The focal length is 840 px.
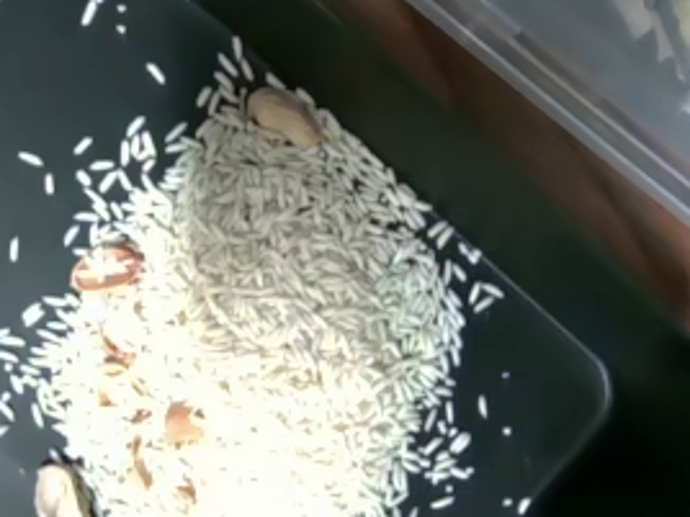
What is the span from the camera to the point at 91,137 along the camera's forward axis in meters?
0.215

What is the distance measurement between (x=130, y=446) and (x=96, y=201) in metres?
0.067

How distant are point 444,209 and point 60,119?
0.106 m

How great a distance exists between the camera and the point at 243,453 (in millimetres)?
226

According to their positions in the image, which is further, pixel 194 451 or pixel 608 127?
pixel 608 127

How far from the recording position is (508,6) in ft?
0.760

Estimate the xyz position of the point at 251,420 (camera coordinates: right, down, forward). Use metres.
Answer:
(-0.026, 0.044, 0.226)

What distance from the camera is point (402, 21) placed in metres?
0.237

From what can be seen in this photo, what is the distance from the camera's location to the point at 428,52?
23.9cm

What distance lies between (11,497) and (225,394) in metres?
0.066

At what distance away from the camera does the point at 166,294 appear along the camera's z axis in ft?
0.721

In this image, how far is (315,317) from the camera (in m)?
0.229

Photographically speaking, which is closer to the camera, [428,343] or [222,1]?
[222,1]

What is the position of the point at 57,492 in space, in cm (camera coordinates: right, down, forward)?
(-7.8, 6.4, 21.6)

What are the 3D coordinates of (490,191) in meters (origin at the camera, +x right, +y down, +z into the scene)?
(0.035, -0.016, 0.217)

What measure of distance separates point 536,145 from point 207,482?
13.1cm

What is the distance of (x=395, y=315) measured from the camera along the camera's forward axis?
23.6cm

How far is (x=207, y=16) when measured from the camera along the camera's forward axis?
8.73 inches

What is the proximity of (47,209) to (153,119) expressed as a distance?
0.121 ft

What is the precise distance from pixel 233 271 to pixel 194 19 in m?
0.067

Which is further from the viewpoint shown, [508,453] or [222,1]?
[508,453]
